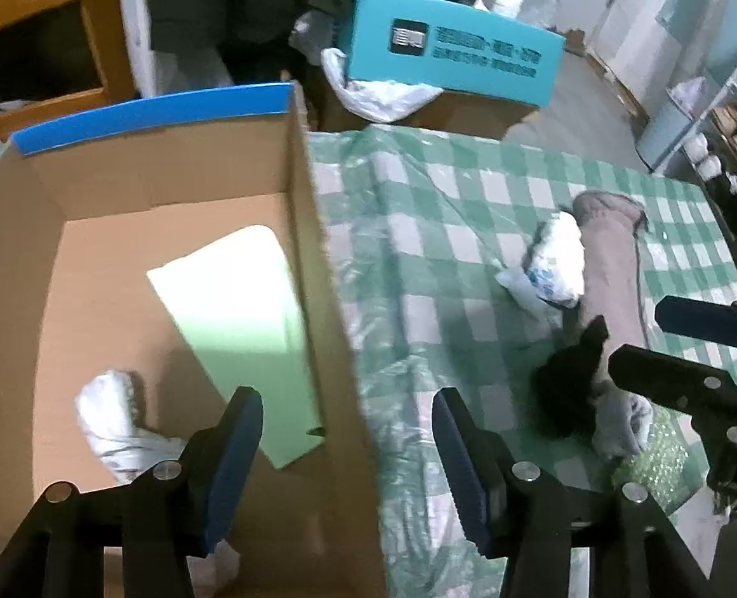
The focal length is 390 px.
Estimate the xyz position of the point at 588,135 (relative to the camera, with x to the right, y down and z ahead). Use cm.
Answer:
(77.9, -56.4, 111.4)

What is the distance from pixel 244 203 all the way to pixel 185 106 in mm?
106

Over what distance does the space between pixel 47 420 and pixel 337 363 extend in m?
0.225

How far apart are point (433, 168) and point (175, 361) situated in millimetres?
273

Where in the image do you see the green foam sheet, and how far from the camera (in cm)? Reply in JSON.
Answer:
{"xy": [238, 324], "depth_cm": 25.7}

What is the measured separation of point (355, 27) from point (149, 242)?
1.237 ft

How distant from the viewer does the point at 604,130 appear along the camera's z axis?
116.2 centimetres

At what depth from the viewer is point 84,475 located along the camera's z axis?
191 millimetres

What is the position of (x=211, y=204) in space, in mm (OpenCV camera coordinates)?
(-131, -79, 299)

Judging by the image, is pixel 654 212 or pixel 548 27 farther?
pixel 548 27

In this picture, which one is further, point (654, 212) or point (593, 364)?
point (654, 212)

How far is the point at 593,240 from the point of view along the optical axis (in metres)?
0.312

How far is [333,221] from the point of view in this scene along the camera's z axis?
305 mm

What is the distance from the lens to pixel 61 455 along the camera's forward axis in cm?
19.1

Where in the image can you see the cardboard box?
(327, 311)

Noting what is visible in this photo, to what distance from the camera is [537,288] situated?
309 millimetres

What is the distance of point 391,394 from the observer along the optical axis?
0.248m

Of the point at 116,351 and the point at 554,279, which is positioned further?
the point at 554,279

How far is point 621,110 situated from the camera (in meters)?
1.295
